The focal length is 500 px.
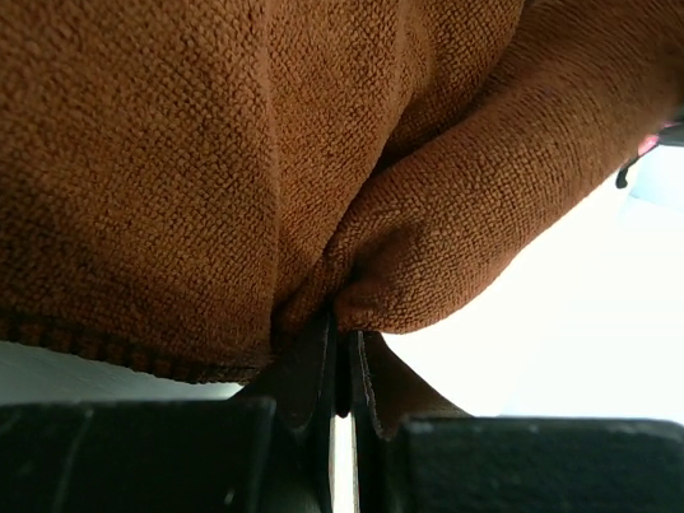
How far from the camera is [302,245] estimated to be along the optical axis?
122 mm

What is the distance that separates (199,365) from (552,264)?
441 millimetres

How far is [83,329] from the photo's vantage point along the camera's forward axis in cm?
8.5

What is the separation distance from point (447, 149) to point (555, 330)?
0.676m

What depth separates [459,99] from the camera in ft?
0.433

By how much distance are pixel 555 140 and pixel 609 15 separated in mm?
35

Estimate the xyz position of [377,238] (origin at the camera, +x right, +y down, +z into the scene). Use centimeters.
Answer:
(0.9, -0.5, 12.7)

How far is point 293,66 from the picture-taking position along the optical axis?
0.095m

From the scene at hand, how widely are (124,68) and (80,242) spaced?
26 millimetres

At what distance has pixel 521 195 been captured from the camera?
0.123 metres

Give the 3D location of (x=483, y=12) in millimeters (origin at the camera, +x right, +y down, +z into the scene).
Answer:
(35, -60, 122)

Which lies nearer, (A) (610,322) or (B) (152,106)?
(B) (152,106)

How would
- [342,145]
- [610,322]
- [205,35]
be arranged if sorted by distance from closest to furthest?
[205,35] → [342,145] → [610,322]

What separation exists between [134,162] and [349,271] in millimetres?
68

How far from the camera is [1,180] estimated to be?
63 millimetres

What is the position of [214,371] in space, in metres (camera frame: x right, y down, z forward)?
(-0.030, 0.027, 0.117)

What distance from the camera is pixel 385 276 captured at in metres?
0.126

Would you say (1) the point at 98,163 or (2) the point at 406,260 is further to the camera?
(2) the point at 406,260

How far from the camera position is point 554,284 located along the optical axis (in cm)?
55.1

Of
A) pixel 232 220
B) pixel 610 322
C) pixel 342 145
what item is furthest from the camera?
pixel 610 322

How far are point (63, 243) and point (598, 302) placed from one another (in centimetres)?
78.5

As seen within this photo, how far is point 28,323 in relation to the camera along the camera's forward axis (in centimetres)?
7.7

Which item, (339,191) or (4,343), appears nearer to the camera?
(4,343)
